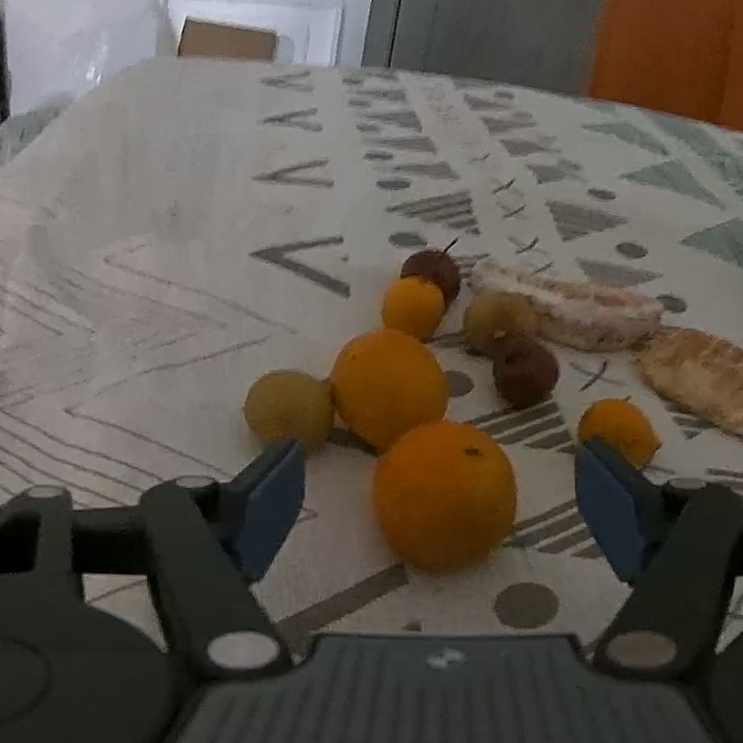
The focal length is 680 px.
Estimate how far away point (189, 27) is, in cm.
154.6
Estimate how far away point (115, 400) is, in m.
0.208
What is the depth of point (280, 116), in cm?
43.1
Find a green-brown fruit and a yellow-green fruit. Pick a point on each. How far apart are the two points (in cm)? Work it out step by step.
Green-brown fruit: at (498, 317), depth ≈ 26.1 cm
Yellow-green fruit: at (291, 404), depth ≈ 20.2 cm
Difference in the image plane ≈ 7.2 cm
Depth difference = 26.1 − 20.2 = 5.9 cm
Distance = √(difference in the image plane² + depth difference²) = √(7.2² + 5.9²) = 9.3 cm
